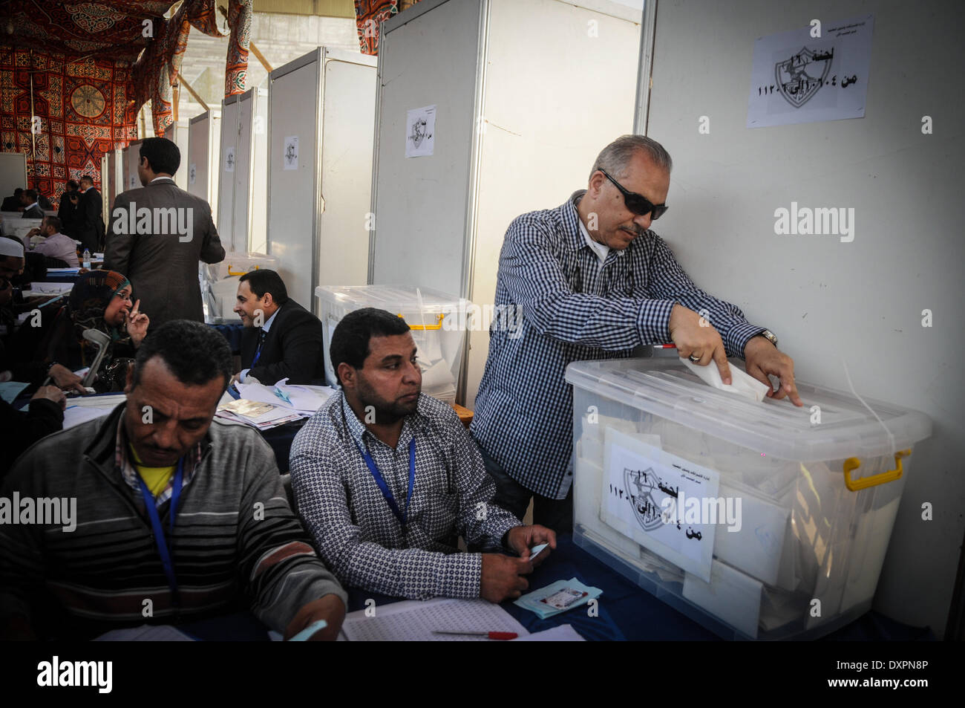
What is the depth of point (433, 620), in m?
1.24
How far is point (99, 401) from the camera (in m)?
2.36
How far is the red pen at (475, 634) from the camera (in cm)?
118.0
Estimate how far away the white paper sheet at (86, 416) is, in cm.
219.1
